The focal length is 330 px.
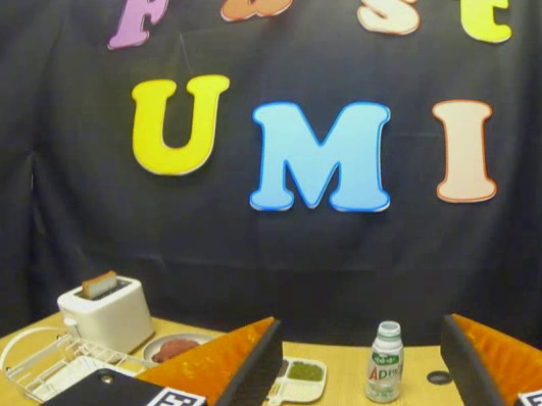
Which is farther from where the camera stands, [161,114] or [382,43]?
[161,114]

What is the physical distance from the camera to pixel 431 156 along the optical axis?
0.745 metres

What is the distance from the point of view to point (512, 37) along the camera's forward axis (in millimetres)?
657

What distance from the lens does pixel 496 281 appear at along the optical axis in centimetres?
71.6

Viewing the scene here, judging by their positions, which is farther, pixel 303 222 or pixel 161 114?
pixel 161 114

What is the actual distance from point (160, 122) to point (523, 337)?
1.253 m

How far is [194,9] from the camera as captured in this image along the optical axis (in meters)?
0.858

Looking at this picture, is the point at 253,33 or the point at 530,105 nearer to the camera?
the point at 530,105

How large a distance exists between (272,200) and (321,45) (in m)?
0.482

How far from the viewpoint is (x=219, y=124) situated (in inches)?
33.73

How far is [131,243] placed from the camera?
0.939 metres

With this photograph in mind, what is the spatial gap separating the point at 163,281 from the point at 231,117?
55.4 centimetres

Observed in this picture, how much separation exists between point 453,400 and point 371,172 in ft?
2.024

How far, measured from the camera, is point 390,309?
0.794 m

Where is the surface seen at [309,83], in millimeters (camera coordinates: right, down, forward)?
(85, -348, 799)

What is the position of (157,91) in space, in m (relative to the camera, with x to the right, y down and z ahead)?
(-0.350, -0.356, 0.890)

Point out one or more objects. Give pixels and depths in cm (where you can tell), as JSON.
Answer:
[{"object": "white toaster", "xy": [107, 312], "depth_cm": 60.1}, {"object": "small bottle", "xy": [386, 364], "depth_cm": 45.8}, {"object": "white wire dish rack", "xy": [48, 364]}, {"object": "dark cap", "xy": [439, 376], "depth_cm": 53.6}]

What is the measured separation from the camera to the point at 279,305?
858 millimetres
